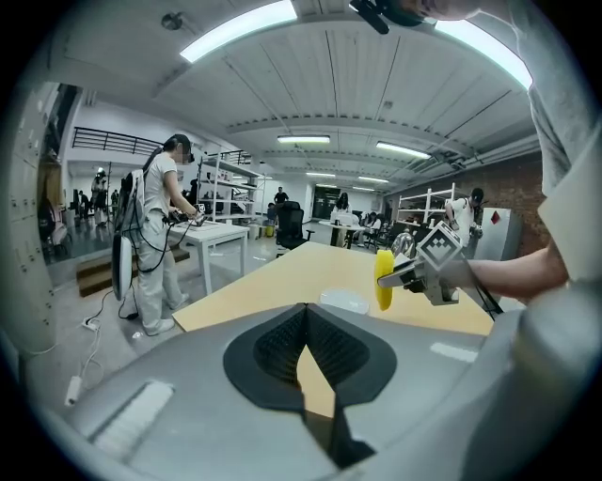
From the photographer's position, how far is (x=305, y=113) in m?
2.208

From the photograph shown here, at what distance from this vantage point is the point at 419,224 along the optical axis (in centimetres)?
348.9

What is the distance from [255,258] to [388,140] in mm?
3940

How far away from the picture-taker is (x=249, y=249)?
10.038 ft

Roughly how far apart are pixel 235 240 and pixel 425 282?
380.3cm

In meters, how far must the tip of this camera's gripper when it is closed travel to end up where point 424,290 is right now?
0.290

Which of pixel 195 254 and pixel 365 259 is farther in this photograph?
pixel 195 254

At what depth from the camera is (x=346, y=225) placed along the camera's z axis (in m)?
2.694

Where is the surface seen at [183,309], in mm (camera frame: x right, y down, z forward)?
(-310, 191, 277)

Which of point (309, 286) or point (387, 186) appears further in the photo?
point (387, 186)

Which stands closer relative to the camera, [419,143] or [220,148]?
[419,143]

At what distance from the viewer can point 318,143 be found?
3.499 m

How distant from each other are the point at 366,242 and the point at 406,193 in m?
2.772

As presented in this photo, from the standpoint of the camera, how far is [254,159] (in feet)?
13.902

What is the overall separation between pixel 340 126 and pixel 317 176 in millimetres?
2865

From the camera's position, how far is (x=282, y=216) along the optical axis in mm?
2516

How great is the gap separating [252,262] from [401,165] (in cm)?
491.4

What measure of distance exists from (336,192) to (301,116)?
318.1 centimetres

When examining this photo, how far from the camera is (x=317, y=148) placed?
12.803ft

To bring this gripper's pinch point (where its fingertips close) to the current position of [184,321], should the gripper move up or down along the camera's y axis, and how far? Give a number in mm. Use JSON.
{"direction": "down", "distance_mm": 148}

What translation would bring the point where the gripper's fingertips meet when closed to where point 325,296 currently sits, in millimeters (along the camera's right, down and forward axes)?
(61, 134, 306)

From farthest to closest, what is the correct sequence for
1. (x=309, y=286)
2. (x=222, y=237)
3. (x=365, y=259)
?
1. (x=222, y=237)
2. (x=365, y=259)
3. (x=309, y=286)

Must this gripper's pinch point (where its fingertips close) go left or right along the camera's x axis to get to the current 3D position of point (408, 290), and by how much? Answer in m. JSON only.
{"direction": "right", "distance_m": 0.442}

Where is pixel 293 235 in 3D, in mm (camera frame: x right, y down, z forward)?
(-197, -18, 2595)

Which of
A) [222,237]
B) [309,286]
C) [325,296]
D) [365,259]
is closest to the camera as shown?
[325,296]

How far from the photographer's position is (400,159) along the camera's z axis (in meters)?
3.437

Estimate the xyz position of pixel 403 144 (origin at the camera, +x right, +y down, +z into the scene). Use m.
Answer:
(2.339, -2.177, 2.578)
